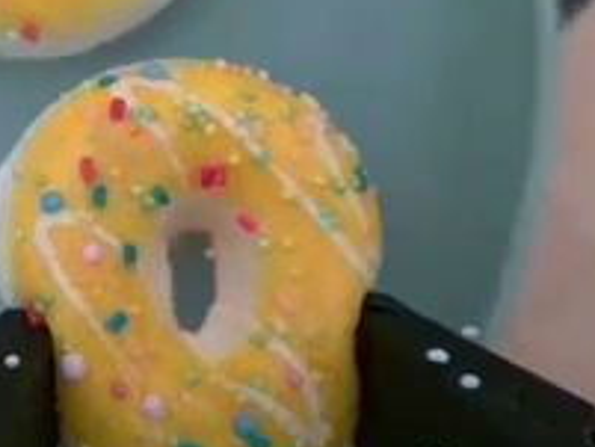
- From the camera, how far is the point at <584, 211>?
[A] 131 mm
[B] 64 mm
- [A] 131 mm
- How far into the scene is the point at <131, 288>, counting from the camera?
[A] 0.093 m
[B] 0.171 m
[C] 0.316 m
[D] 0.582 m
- [A] 0.093 m
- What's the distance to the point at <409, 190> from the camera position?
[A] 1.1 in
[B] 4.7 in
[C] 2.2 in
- [B] 4.7 in
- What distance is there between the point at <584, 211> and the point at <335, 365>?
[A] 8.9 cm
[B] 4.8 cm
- [B] 4.8 cm
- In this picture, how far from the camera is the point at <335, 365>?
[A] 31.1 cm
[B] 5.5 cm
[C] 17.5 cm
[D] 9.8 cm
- [D] 9.8 cm
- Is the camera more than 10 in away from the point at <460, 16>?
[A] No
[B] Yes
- [A] No
